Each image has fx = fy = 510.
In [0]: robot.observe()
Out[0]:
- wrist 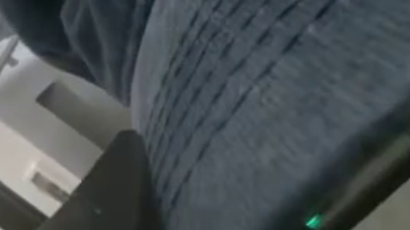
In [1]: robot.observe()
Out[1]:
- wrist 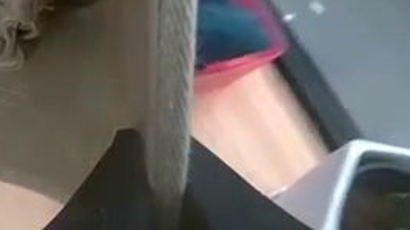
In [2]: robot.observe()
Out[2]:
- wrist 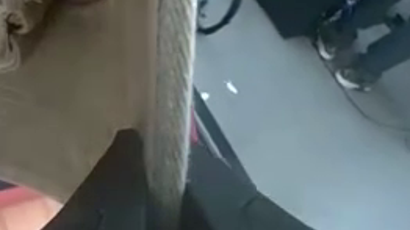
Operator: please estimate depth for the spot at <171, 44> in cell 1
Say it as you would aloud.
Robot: Seventy-nine millimetres
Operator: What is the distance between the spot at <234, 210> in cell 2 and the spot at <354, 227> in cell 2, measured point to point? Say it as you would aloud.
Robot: Two thousand two hundred seventeen millimetres
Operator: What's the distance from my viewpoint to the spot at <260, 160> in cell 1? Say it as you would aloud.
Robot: Four hundred ninety-two millimetres
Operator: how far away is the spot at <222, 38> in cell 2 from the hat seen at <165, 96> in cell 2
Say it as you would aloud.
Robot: Two thousand two hundred forty-seven millimetres
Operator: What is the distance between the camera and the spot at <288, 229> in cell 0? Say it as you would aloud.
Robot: Sixty-nine millimetres
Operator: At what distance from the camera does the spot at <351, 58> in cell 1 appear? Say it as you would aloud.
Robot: Two thousand twenty-five millimetres
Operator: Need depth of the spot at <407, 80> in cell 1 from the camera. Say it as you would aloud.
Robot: Two thousand one hundred eighteen millimetres
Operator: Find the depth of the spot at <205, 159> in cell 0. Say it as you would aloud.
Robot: Eighty millimetres
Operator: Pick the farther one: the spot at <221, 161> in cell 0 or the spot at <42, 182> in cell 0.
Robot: The spot at <42, 182> in cell 0
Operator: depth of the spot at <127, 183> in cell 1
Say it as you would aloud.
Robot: Seventy-nine millimetres
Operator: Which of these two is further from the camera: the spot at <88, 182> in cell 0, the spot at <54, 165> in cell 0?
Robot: The spot at <54, 165> in cell 0
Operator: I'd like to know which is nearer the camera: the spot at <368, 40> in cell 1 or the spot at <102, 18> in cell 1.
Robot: The spot at <102, 18> in cell 1
